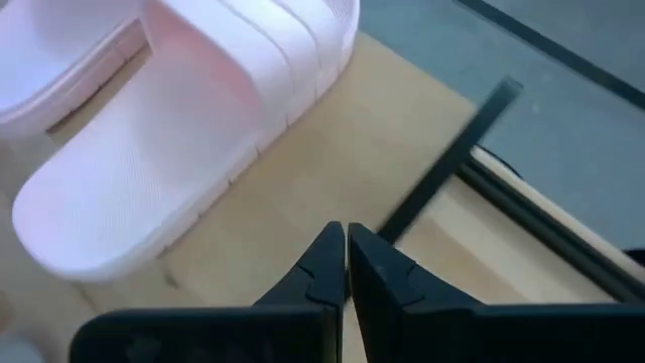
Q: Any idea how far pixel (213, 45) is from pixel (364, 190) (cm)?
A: 10.8
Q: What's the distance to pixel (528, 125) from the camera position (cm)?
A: 129.2
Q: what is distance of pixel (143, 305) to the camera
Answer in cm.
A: 31.6
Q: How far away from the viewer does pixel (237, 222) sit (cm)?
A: 18.8
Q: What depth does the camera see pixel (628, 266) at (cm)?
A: 29.4
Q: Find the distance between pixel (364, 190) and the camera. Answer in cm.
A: 18.8
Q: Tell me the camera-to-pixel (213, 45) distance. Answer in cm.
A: 15.4
